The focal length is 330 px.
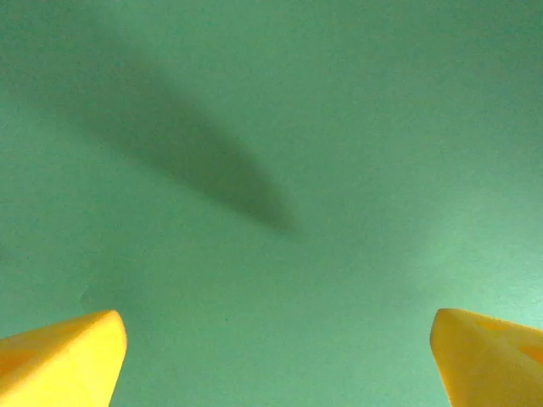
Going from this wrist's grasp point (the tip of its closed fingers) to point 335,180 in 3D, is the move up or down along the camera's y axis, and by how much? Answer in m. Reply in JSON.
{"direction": "up", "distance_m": 0.041}

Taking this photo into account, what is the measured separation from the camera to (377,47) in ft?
0.27

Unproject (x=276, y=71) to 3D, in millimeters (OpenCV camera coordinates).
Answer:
(1, -33, 83)

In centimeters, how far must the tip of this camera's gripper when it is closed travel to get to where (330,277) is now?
2.2

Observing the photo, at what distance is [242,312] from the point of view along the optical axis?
106 mm

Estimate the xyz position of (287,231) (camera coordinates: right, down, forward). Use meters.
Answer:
(0.004, 0.008, 0.097)

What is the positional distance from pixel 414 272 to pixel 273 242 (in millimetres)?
45

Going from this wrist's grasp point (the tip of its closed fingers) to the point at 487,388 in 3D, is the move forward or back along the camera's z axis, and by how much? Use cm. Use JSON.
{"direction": "back", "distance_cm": 2.3}

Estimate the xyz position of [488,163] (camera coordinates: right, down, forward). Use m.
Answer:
(0.060, -0.011, 0.091)

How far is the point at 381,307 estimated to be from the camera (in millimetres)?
106

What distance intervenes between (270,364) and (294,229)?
2.00 inches

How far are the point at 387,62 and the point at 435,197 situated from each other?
0.04m

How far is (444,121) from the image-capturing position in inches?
3.43

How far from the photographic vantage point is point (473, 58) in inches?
3.23

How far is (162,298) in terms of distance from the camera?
10.4cm

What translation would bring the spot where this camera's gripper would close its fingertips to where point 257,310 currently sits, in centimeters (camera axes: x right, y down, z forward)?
(-0.6, -0.1, 1.3)

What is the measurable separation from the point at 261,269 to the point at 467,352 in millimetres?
56

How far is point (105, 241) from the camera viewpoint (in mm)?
97

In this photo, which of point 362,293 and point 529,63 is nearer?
point 529,63

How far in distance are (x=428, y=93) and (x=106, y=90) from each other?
8.2 centimetres

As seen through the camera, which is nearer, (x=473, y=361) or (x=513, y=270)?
(x=473, y=361)

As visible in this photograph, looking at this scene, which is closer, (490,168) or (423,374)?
(490,168)

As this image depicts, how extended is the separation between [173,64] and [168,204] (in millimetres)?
37

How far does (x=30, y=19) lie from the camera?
0.08 m

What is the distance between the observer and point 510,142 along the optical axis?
8.9cm
